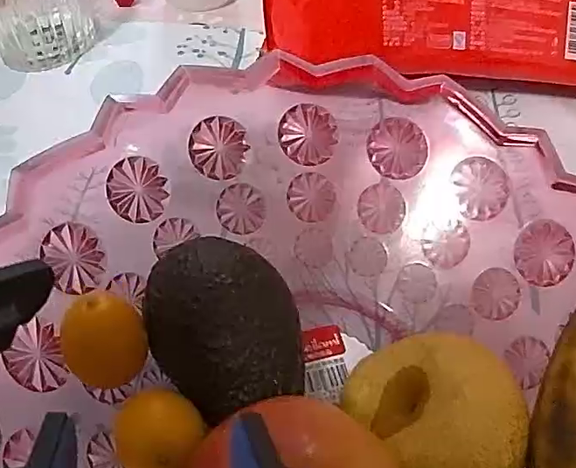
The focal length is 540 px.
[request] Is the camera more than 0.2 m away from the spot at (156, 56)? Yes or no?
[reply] Yes.
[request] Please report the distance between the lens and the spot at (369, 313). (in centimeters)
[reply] Approx. 24.3 cm.
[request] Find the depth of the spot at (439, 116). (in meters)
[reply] Approx. 0.245 m.
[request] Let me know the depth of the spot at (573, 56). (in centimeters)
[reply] Approx. 32.8 cm.
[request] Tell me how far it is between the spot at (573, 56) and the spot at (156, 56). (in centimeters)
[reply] Approx. 30.0 cm.
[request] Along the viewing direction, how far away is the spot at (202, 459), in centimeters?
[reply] Approx. 14.3 cm.
